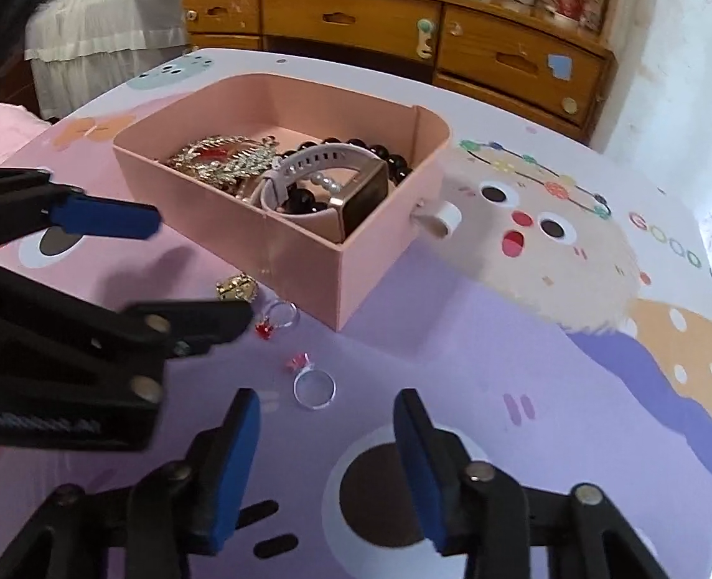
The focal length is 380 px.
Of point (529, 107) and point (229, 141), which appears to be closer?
point (229, 141)

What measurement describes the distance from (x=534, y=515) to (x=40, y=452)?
185 mm

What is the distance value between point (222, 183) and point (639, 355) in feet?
0.845

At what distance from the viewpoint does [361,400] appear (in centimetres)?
14.7

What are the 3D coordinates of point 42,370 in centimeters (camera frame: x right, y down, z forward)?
(-7.0, 1.8, 6.3)

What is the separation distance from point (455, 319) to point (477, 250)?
2.02 inches

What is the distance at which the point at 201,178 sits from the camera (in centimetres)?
20.7

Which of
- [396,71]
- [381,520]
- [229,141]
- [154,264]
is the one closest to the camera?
[381,520]

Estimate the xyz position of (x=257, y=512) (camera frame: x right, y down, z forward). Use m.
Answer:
(-0.034, 0.079, 0.116)

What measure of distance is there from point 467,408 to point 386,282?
7.2 cm

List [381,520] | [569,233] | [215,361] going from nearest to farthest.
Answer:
[381,520], [215,361], [569,233]

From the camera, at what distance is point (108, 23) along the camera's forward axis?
92.4 cm

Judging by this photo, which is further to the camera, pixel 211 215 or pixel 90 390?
pixel 211 215

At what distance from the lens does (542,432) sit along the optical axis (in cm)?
14.0

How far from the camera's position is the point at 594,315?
182 millimetres

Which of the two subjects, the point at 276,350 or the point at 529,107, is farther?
the point at 529,107

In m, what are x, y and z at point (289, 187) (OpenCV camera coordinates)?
(-0.036, -0.055, 0.199)

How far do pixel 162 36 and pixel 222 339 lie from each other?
1368 mm

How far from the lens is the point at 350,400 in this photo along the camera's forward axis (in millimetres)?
147

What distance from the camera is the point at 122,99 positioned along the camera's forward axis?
340mm

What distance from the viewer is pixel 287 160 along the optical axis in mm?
188

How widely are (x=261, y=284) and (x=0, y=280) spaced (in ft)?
0.402

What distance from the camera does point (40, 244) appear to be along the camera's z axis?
19.1 centimetres
